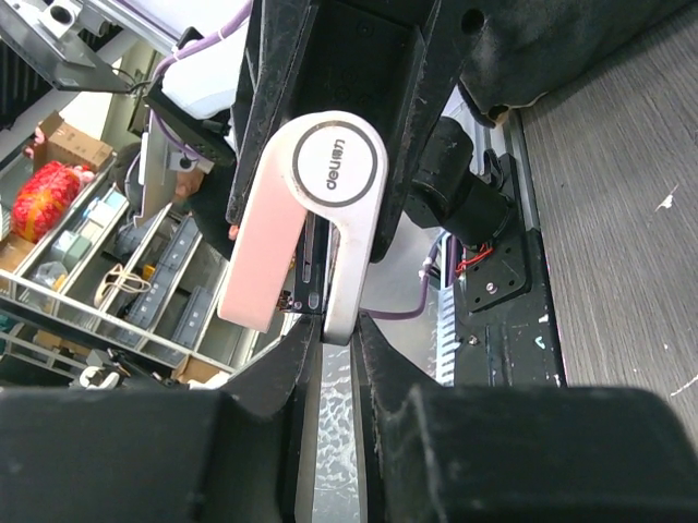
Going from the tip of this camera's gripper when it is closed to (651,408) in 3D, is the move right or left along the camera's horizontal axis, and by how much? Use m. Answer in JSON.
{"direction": "right", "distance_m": 0.027}

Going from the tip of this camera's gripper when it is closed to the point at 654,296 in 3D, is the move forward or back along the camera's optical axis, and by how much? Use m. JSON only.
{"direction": "forward", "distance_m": 0.134}

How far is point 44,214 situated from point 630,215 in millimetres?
4121

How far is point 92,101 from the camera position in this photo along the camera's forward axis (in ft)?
13.546

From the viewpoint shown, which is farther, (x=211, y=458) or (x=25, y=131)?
(x=25, y=131)

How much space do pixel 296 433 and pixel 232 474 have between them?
0.027 meters

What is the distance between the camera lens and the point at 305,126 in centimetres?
10.3

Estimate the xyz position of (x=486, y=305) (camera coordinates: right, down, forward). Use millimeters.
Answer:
(137, 37, 406)

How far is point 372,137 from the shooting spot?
10.5cm

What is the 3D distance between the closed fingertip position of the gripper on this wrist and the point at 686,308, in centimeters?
24.5

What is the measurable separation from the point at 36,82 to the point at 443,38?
4.925 m

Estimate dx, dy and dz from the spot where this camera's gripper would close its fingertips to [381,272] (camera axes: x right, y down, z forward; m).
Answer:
(0.059, -0.008, 0.494)

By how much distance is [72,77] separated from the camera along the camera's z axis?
0.625 meters

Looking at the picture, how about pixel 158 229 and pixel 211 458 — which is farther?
pixel 158 229

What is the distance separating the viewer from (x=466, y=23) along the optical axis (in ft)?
0.444

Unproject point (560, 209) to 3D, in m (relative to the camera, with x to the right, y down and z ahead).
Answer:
(0.202, -0.053, 0.397)

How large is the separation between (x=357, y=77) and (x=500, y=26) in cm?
33.9

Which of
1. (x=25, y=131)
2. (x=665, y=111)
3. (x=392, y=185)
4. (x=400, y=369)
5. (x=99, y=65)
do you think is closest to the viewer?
(x=400, y=369)

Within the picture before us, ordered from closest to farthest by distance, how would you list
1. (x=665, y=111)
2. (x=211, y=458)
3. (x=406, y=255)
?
1. (x=211, y=458)
2. (x=665, y=111)
3. (x=406, y=255)

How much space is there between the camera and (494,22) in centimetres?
40.5

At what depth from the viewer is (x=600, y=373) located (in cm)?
29.1

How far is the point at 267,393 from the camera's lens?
7.6cm

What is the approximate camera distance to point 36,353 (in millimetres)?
3787

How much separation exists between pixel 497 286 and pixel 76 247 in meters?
3.956

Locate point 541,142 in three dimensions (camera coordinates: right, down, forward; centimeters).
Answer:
(21.8, -13.7, 46.8)

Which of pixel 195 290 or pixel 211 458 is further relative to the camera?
pixel 195 290

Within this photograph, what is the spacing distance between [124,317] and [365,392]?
3.945m
